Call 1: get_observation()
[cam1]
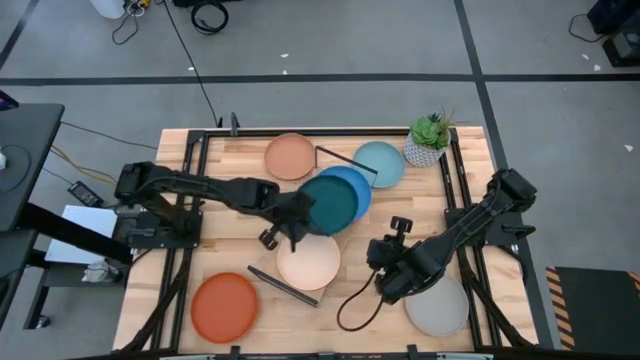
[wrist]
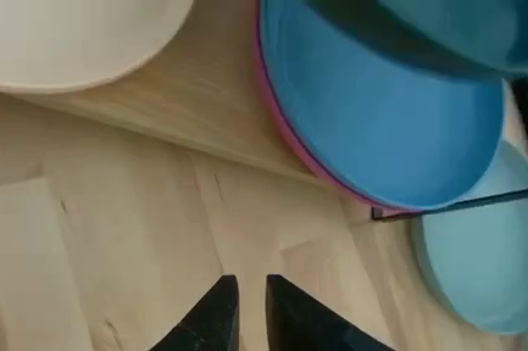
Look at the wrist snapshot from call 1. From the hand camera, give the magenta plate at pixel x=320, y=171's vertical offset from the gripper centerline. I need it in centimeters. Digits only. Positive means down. -0.5
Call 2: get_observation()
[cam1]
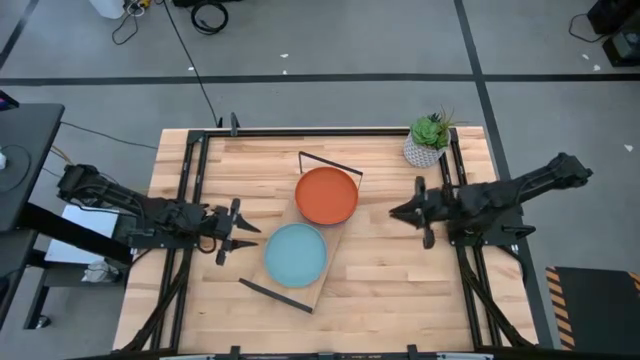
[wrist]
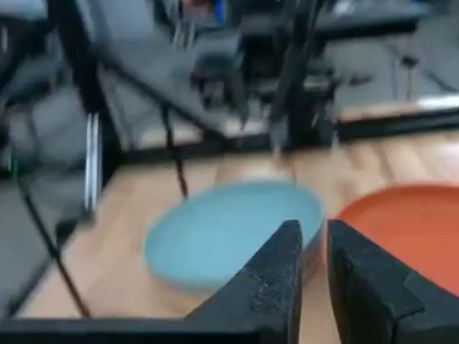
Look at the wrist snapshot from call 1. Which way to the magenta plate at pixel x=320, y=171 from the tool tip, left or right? right
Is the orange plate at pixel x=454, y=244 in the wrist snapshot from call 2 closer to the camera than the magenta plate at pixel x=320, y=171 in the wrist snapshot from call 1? no
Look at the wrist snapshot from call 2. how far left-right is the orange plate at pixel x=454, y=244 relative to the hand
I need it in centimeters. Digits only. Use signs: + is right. 15.2
